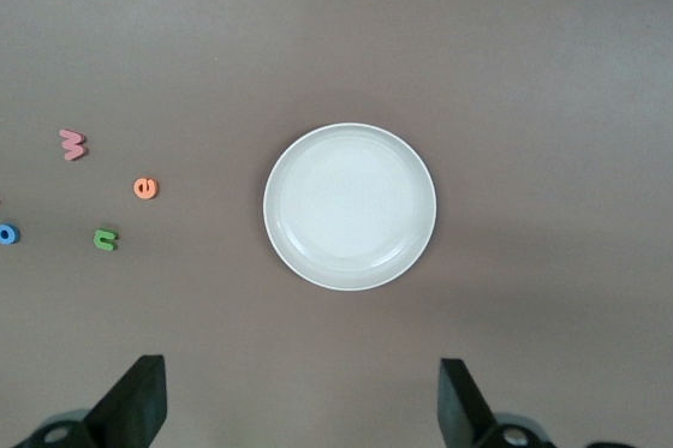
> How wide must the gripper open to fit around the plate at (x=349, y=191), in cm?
20
